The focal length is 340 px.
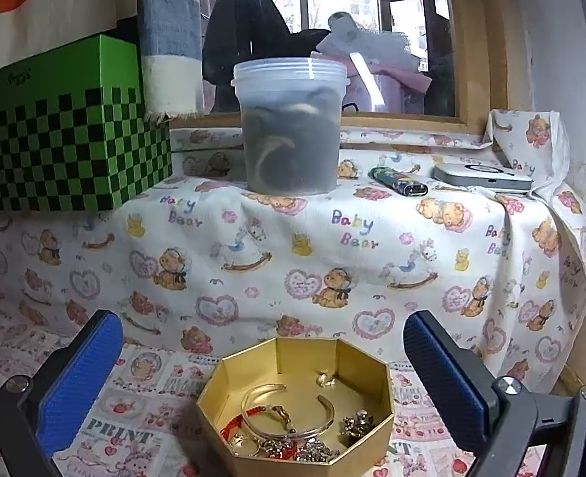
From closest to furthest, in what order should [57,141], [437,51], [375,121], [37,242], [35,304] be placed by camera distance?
[57,141] < [37,242] < [35,304] < [375,121] < [437,51]

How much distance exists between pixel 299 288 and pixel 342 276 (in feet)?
0.115

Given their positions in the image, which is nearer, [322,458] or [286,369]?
[322,458]

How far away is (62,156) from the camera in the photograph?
20.6cm

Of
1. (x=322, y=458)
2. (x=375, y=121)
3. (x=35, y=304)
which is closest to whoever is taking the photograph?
(x=322, y=458)

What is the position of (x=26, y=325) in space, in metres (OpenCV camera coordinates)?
(-0.293, 0.105, 0.280)

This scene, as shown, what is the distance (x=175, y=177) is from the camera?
33.5 centimetres

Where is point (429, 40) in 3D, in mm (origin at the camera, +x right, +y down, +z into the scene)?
(204, -278, 395)

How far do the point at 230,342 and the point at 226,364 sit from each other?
0.053 m

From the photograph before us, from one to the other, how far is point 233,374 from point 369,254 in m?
0.134

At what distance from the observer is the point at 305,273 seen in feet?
0.854

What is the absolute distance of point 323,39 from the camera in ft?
1.320

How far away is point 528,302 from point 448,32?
14.38 inches

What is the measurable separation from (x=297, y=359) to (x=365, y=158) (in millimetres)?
203

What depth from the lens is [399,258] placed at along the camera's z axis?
0.244 metres

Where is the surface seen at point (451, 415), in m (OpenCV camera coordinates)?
(0.043, 0.047, 0.073)

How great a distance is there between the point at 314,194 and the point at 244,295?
0.322 feet

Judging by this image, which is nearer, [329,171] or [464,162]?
[329,171]

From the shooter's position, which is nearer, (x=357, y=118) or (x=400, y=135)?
(x=400, y=135)

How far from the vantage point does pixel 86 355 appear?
7.7cm

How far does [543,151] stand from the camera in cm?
26.1

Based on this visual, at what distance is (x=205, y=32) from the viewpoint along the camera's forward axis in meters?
0.510

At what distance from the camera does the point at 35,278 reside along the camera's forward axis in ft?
0.882
